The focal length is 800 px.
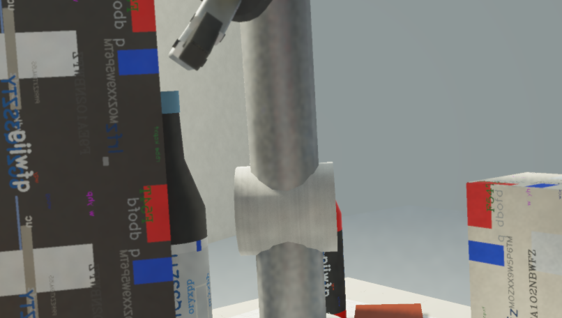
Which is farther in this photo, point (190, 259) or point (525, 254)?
point (190, 259)

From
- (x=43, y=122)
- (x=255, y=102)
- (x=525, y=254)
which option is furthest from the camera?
(x=255, y=102)

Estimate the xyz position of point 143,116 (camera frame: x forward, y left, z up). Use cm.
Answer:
(45.4, 7.8, 2.4)

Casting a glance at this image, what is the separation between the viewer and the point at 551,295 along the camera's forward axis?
497 millimetres

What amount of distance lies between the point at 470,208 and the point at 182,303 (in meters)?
0.23

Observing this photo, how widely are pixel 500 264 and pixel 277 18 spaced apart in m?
0.23

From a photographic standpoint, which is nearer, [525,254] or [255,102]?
[525,254]

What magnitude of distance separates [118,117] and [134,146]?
0.73 inches

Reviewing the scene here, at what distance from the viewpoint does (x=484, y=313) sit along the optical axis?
0.54 meters

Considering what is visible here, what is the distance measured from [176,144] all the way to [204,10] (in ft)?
0.88

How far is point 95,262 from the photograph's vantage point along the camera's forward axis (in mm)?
455

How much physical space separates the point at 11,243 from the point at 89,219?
4.4 centimetres

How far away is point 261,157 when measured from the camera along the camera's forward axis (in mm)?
615

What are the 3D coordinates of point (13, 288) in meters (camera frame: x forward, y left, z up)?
(0.448, 0.149, -0.072)

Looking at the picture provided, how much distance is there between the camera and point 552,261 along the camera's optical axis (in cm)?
49.4

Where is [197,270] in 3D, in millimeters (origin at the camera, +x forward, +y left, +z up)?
(619, 64, -86)

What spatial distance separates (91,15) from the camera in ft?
1.46

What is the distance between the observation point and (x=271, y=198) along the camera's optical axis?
613mm

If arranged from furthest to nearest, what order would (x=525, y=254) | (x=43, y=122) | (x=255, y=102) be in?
(x=255, y=102), (x=525, y=254), (x=43, y=122)

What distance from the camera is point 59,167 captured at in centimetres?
44.8

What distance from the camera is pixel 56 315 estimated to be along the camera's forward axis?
453 mm

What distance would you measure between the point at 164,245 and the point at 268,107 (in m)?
0.17

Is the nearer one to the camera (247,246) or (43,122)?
(43,122)
